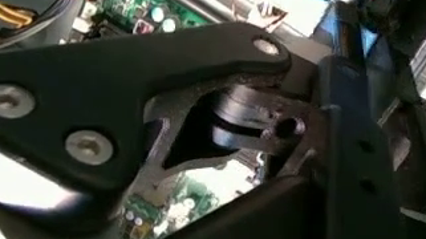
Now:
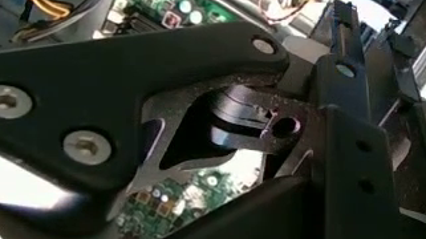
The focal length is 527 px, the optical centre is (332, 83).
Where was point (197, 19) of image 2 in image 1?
[170, 27]
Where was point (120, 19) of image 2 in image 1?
[86, 27]
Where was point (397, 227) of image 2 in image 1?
on the gripper
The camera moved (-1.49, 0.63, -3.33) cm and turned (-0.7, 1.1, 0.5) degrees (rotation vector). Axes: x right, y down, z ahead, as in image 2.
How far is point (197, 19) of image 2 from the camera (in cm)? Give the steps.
Match in image 1: (170, 27)
Lens distortion: small
With the camera's turn undone = (170, 27) rotated by (0.7, -1.1, -0.5) degrees = (158, 22)
Parallax in x = 158 − 197 = -39 px
Pixels from centre = 158 − 332 = -174 px
Depth = (focal length × move right − pixels from centre × move ahead) ÷ parallax = (527 × (-1.49) − (-174) × (-3.33)) ÷ (-39) = (-785.23 − 579.42) ÷ (-39) = -1364.65 ÷ (-39) = 35.0 cm
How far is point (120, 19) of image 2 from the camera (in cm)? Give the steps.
Match in image 1: (86, 27)
Lens distortion: small
With the camera's turn undone = (86, 27) rotated by (0.7, -1.1, -0.5) degrees = (73, 22)
Parallax in x = 73 − 120 = -47 px
Pixels from centre = 73 − 332 = -259 px
Depth = (focal length × move right − pixels from centre × move ahead) ÷ parallax = (527 × (-1.49) − (-259) × (-3.33)) ÷ (-47) = (-785.23 − 862.47) ÷ (-47) = -1647.7 ÷ (-47) = 35.1 cm
